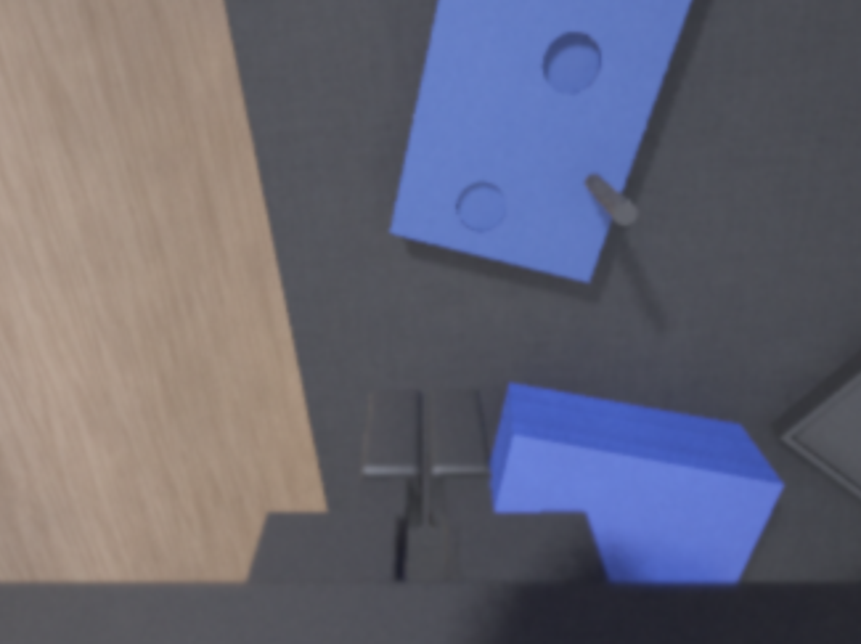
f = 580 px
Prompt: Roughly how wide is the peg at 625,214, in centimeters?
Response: 0.7 cm.

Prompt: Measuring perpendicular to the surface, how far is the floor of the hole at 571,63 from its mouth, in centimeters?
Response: 0.7 cm.

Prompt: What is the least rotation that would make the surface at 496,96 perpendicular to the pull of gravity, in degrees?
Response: 0 deg.

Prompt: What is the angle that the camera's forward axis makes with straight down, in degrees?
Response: 24 deg.

